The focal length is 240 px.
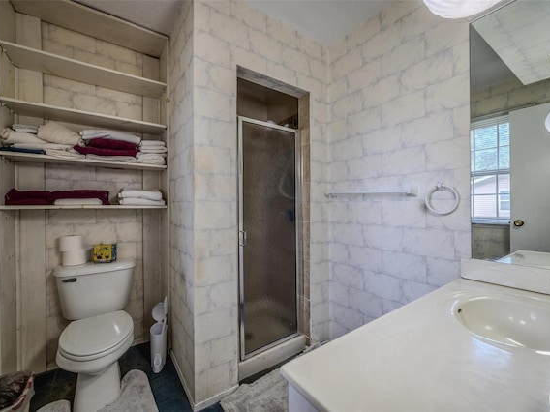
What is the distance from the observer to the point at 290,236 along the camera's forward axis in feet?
6.62

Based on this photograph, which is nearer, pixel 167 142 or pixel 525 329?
pixel 525 329

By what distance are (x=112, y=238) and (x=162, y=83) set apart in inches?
51.9

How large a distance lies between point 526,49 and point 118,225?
2784mm

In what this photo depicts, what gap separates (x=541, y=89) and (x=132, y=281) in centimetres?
272

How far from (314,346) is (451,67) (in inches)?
83.3

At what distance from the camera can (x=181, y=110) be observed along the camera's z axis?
1.63m

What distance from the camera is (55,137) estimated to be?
5.14 feet

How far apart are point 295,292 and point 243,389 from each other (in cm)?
77

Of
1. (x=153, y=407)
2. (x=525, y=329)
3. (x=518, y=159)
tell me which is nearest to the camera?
(x=525, y=329)

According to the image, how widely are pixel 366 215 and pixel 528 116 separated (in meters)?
0.95

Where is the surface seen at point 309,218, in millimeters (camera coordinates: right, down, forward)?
(279, 101, 1984)

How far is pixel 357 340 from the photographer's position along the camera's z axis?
694mm

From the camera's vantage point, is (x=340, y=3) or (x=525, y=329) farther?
(x=340, y=3)

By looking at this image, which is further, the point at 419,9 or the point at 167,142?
the point at 167,142

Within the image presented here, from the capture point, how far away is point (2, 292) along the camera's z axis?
4.39 ft

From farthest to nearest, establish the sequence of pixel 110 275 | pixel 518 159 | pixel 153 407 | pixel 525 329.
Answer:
pixel 110 275 > pixel 153 407 > pixel 518 159 > pixel 525 329

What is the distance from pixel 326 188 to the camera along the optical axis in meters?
2.08

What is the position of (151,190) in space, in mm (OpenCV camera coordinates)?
(-1052, -134, 2009)

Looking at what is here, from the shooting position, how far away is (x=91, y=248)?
185 centimetres

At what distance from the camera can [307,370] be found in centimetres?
58

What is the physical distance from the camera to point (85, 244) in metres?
1.83

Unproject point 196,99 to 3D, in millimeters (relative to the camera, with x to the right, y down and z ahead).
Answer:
(-470, -633, 1409)
